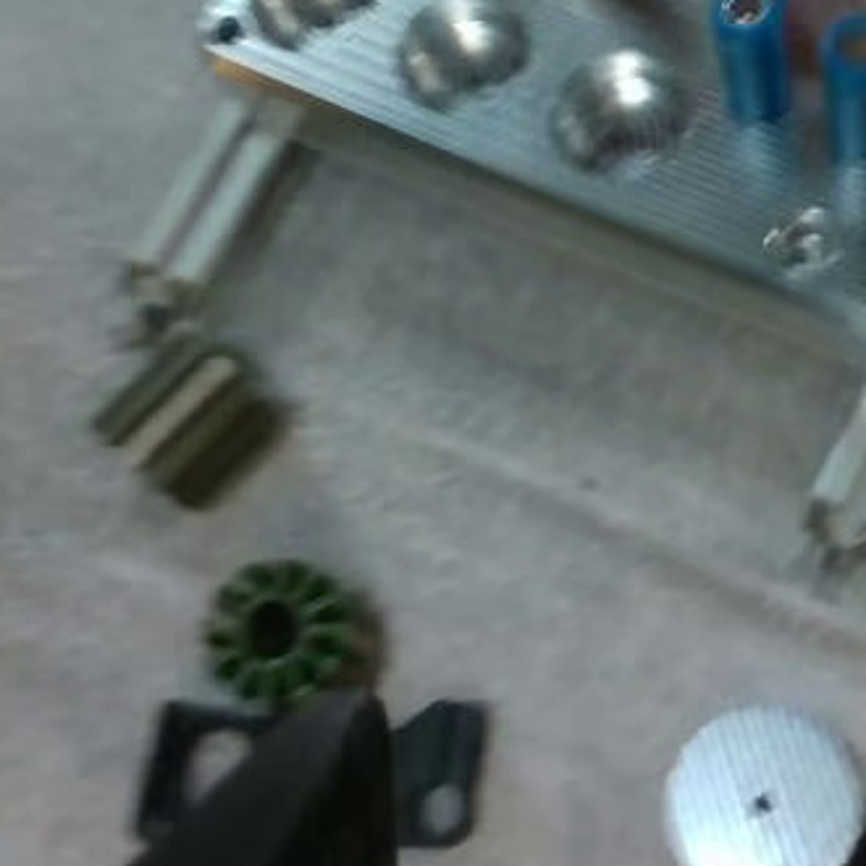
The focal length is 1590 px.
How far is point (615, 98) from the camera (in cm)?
45.9
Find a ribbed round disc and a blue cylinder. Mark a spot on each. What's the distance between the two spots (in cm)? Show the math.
Ribbed round disc: at (767, 791), depth ≈ 41.1 cm
Blue cylinder: at (749, 9), depth ≈ 41.8 cm
Gap in the image plane ≈ 20.3 cm
Depth gap = 41.8 - 41.1 = 0.7 cm
Total distance = √(gap in the image plane² + depth gap²) = √(20.3² + 0.7²) = 20.3 cm
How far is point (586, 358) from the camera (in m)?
0.491
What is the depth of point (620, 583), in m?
0.465
